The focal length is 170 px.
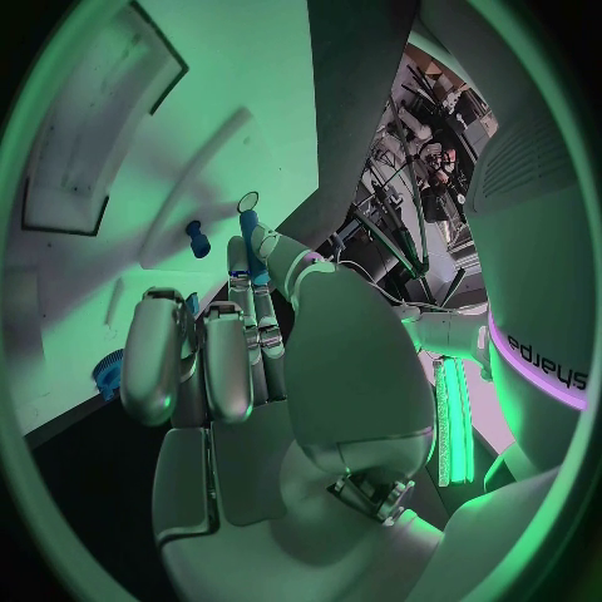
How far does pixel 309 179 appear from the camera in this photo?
18.8 cm

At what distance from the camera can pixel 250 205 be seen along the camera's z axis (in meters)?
0.141

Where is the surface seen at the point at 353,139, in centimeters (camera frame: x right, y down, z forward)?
(7.4, -16.9, 17.5)

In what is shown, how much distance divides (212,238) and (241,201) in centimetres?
3.9

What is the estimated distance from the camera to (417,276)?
1.868 ft

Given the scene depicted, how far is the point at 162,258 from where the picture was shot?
0.337 ft

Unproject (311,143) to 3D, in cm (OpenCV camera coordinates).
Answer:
(1.4, -12.0, 13.4)

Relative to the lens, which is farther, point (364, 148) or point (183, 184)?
point (364, 148)

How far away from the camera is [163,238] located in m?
0.091

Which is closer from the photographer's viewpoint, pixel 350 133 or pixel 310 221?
pixel 350 133

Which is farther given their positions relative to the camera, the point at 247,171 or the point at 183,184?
the point at 247,171

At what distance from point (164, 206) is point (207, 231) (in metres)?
0.046

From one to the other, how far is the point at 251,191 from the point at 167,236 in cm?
7.3

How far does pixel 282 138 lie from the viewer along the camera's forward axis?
107 millimetres

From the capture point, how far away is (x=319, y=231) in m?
0.443

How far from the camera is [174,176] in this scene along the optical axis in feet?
0.234

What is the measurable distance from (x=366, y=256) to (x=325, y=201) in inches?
51.34
